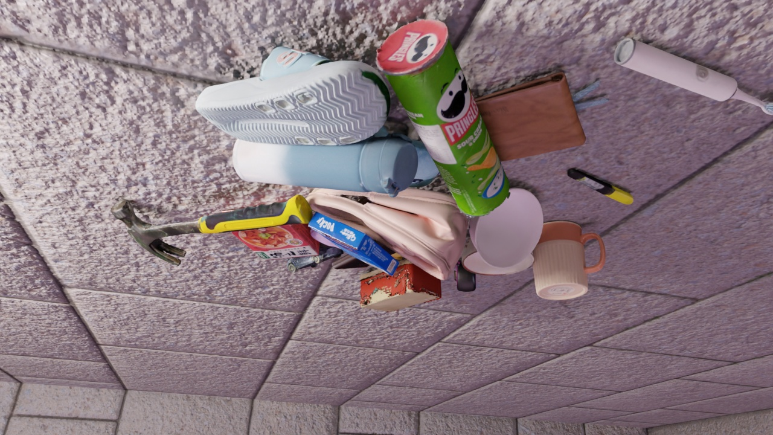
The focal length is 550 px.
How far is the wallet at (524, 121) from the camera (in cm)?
62.2
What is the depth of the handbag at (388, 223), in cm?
78.7
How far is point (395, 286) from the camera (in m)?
1.008
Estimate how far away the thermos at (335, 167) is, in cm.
63.1
